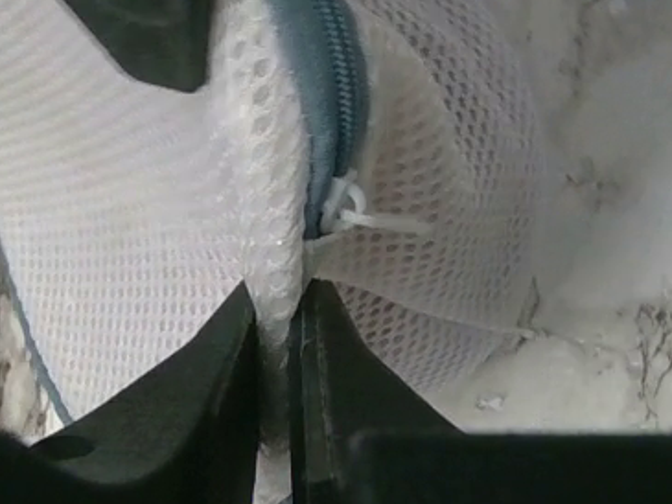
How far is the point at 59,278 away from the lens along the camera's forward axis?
0.19 metres

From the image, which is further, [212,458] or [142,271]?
[142,271]

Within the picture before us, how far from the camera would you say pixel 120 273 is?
17.2 centimetres

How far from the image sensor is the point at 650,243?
22.6 cm

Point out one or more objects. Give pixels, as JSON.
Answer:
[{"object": "grey-blue zip ring", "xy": [334, 96]}]

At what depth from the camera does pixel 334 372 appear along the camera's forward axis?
9.6cm

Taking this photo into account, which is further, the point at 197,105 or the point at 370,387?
the point at 197,105

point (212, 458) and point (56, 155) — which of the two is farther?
point (56, 155)

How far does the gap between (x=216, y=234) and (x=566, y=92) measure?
138 millimetres

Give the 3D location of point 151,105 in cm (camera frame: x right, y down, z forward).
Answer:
(-3.4, -2.7, 14.3)

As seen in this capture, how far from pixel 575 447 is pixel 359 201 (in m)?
0.10

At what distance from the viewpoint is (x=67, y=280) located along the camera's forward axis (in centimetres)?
18.5

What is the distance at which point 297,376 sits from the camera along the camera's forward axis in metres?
0.10

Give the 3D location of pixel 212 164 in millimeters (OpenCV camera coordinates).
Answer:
(-20, -14, 129)

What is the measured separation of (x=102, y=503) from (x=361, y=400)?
48 mm

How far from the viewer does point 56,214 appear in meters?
0.18

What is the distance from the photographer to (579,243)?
0.775ft

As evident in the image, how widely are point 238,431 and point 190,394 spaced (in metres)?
0.01
